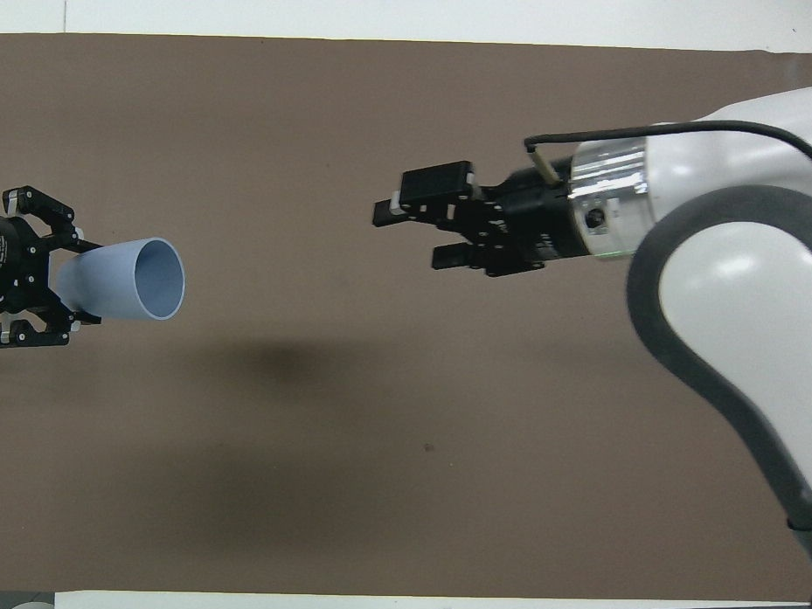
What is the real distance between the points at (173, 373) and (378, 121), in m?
0.473
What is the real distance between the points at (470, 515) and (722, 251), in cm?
64.1
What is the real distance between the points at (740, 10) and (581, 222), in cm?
76.7
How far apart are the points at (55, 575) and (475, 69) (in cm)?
93.2
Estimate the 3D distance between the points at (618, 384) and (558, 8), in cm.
56.6
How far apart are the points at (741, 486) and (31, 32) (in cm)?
121.8
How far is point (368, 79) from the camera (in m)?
0.884
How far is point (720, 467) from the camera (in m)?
0.841
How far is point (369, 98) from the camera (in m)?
0.882
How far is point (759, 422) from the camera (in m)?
0.268
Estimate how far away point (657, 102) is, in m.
0.883
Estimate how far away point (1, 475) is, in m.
0.821
